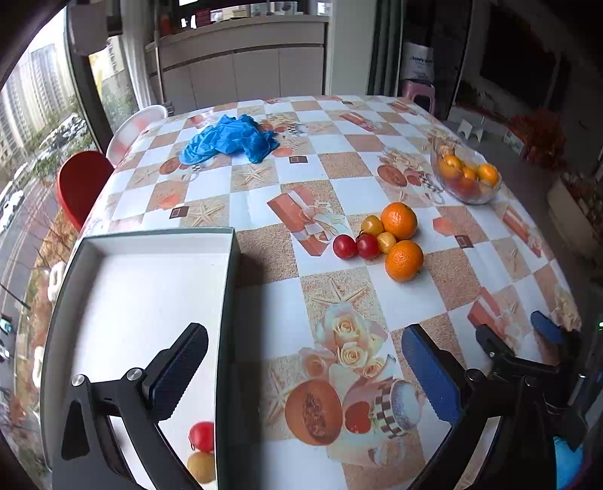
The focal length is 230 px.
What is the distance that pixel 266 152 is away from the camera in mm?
315

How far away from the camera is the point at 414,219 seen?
0.687 feet

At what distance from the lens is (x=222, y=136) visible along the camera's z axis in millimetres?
311

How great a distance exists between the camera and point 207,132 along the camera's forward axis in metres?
0.338

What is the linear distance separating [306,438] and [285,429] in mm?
17

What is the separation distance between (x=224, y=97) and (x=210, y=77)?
18.2cm

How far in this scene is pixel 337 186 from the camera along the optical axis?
0.908 ft

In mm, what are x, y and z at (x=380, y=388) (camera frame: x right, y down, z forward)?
(58, 99, 150)

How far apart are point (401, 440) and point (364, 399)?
4.9cm

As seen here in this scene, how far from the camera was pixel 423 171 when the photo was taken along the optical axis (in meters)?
0.309

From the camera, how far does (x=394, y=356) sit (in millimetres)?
164

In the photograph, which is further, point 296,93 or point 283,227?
point 296,93

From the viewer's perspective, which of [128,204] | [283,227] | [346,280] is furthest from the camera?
[128,204]

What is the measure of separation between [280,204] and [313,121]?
24.6cm

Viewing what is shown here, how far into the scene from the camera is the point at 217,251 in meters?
0.213

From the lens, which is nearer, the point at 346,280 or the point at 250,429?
the point at 250,429

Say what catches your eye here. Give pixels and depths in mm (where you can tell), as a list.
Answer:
- yellow fruit (201, 467)
- red tomato (201, 436): 110 mm

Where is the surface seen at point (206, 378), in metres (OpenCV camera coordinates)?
(-0.074, 0.092, 0.149)
